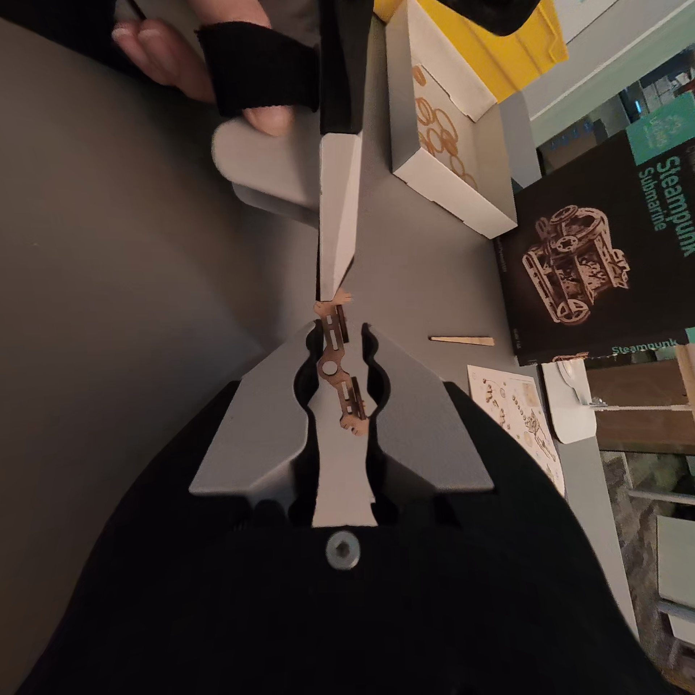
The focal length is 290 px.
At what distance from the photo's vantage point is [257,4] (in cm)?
9.6

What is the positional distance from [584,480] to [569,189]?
361mm

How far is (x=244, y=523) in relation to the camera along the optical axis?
6.2 centimetres

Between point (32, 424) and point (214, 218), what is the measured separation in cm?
11.7

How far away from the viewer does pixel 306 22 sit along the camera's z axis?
11.1 cm

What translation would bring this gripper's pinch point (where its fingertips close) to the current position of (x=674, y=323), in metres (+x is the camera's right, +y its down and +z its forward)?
(0.265, -0.006, 0.081)

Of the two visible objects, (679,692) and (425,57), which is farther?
(679,692)

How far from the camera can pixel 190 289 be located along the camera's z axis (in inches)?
5.59

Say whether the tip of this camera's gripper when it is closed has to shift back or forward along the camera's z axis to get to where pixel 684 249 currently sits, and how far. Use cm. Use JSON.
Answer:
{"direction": "forward", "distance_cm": 7.9}

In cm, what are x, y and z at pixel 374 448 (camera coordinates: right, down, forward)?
(0.7, 2.6, 7.4)

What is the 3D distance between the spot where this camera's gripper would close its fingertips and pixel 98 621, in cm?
12.7

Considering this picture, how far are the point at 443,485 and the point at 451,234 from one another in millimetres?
295

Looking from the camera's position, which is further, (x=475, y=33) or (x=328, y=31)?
(x=475, y=33)

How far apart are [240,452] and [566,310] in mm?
340

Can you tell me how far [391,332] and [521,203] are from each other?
256 millimetres

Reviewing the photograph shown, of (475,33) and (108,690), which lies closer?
(108,690)

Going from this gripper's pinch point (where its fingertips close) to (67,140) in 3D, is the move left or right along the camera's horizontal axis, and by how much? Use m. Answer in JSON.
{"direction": "left", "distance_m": 0.118}

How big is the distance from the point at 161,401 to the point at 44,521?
5.0cm

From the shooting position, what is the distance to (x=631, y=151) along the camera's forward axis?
26.0 centimetres

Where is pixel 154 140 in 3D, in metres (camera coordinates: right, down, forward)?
(-0.096, -0.104, 0.146)

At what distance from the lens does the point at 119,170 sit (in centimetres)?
13.4

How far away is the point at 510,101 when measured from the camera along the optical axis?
1.701 ft

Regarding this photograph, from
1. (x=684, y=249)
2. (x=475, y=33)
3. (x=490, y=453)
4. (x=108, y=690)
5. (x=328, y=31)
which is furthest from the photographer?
(x=475, y=33)

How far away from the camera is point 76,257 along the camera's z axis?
11.8cm

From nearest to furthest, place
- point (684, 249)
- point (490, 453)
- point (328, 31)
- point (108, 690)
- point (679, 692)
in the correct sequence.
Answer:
point (108, 690) → point (490, 453) → point (328, 31) → point (684, 249) → point (679, 692)

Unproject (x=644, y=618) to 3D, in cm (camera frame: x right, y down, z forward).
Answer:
(244.4, 223.2, 239.9)

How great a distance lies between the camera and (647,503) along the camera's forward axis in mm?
3132
